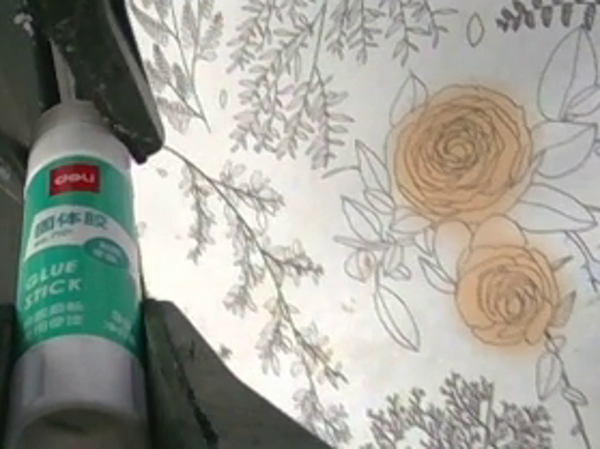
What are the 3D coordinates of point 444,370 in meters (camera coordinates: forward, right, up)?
(0.265, 0.037, -0.039)

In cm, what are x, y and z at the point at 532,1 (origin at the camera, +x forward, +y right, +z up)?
(27.2, 6.1, 6.1)

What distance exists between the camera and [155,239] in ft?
1.05

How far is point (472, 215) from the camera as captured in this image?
26.9cm

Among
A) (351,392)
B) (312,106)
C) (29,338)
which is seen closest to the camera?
(29,338)

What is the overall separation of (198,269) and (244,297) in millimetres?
20

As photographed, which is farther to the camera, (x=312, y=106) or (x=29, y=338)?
(x=312, y=106)

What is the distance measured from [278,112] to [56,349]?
0.638 ft

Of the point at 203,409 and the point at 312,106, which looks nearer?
the point at 203,409

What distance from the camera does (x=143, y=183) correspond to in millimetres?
328

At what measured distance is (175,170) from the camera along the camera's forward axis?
32.1 centimetres

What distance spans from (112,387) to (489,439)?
6.28 inches

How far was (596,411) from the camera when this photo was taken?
246 mm

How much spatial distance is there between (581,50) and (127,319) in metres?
0.17

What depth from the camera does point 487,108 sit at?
0.895 feet

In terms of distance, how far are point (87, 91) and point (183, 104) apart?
0.16 m

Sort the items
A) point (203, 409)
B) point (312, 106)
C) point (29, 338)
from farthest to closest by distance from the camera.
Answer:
point (312, 106) > point (29, 338) > point (203, 409)

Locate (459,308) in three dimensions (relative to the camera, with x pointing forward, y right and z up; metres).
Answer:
(0.266, 0.041, -0.022)

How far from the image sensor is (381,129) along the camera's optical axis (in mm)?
287

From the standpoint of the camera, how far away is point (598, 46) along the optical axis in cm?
26.1

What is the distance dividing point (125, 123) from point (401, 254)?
0.12m

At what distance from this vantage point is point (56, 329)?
12.3 centimetres

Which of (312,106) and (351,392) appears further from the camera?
(312,106)
